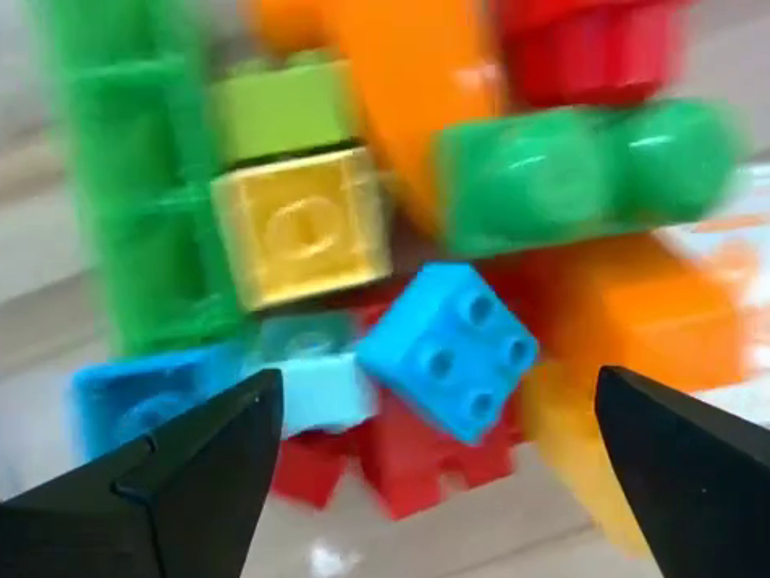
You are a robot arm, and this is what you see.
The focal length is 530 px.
How far does the red block at (591, 51) sit to either side of the jaws, in cm? Leave out the unit. Use signs: + is right. 3.4
How far to the left or right of where the gripper is pointing is the small light-blue plastic block at (450, 350), in cm? Leave out the unit. Use signs: + is right. 0.3
What left-right shift would put the TCP in line with the small yellow block at (300, 204), in cm? Leave out the unit. Positive means right. -3.4
Robot self-check: advance 7 cm in gripper direction; still short of the small yellow block at (300, 204)? no
